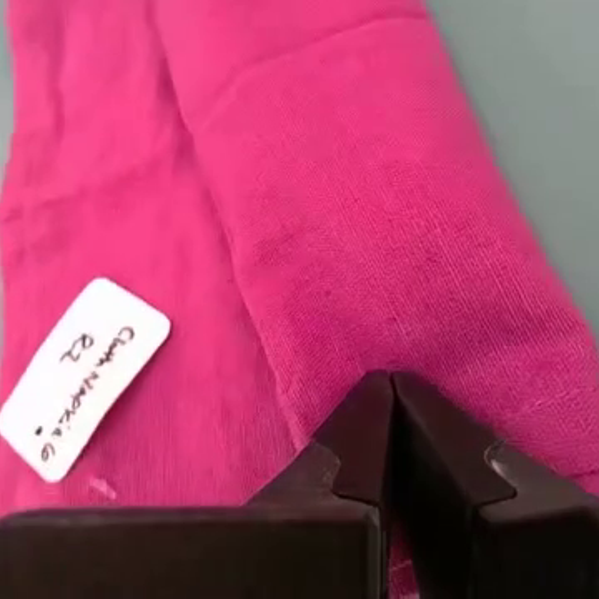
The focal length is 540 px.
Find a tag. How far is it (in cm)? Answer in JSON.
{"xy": [108, 333], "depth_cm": 14.2}
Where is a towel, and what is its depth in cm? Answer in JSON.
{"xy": [253, 173], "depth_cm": 13.5}
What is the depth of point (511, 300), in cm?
10.6
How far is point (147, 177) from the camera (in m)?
0.154
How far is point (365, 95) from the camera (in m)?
0.135
